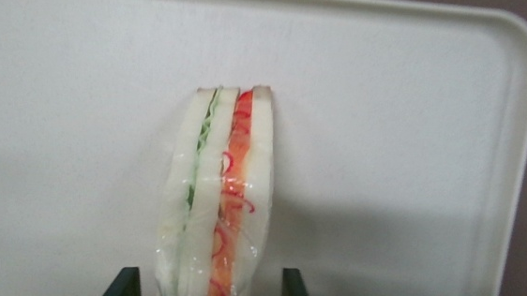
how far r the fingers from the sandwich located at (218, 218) 0.030 m, roughly.
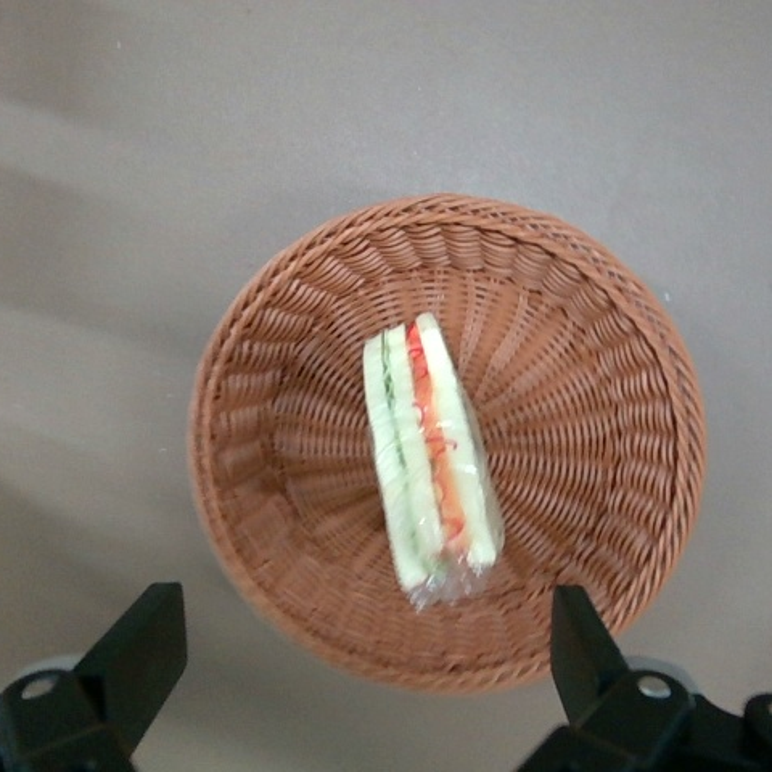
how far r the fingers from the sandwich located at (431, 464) 0.148 m, roughly.
